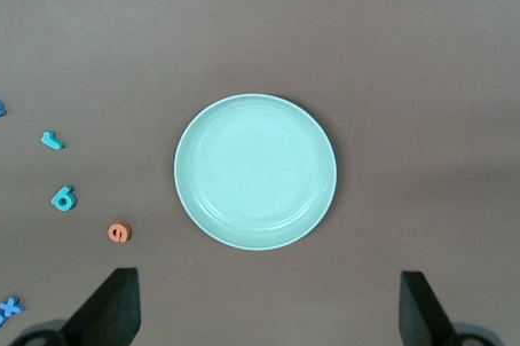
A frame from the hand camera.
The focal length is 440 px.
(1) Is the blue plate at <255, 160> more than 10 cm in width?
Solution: yes
